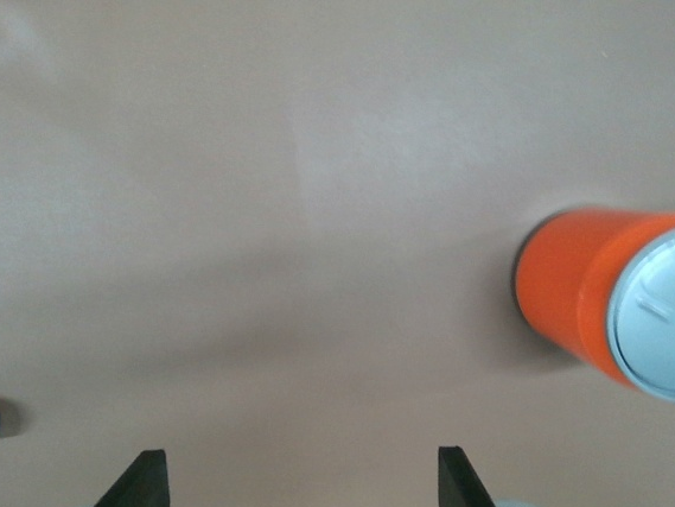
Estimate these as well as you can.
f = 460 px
how far from the orange can are the gripper tips right now
In centimetres, please. Reply in plain English. About 36.8 cm straight-line.
